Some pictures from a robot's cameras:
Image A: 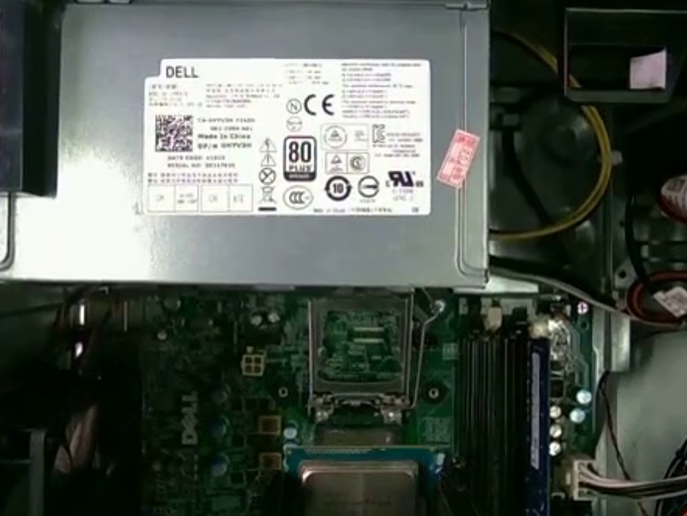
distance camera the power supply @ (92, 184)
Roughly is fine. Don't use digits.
sixteen centimetres
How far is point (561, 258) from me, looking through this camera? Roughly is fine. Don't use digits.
thirty-two centimetres
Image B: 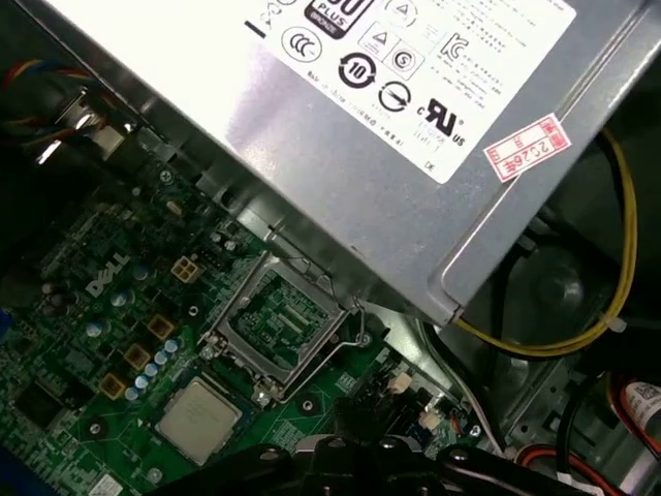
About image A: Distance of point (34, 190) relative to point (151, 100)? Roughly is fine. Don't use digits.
four centimetres
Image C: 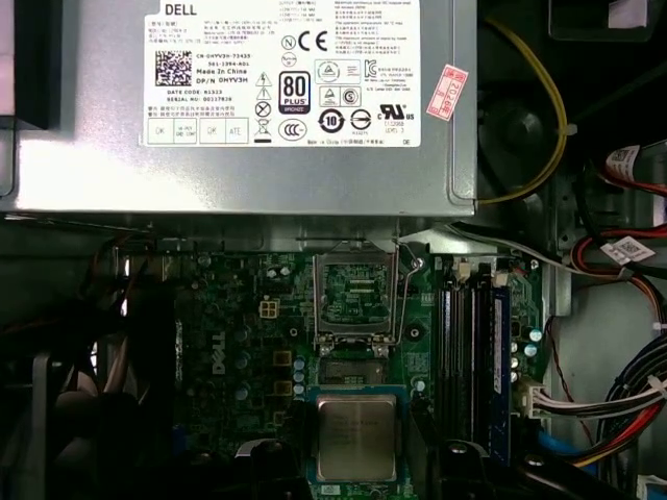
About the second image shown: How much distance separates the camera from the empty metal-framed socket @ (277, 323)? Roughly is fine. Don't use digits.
twenty-one centimetres
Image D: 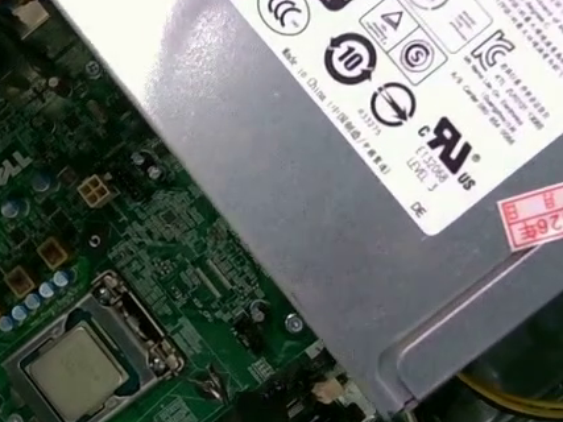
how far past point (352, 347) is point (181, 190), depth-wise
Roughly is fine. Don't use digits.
fourteen centimetres
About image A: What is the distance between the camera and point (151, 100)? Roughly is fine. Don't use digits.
sixteen centimetres
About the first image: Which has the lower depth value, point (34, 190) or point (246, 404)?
point (34, 190)
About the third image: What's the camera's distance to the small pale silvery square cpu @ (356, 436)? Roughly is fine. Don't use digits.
fifteen centimetres
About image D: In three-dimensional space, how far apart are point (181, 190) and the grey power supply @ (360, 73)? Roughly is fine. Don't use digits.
fifteen centimetres
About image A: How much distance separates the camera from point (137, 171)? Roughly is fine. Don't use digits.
sixteen centimetres
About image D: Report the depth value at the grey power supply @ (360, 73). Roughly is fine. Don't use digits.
seven centimetres
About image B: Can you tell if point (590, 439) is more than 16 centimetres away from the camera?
yes
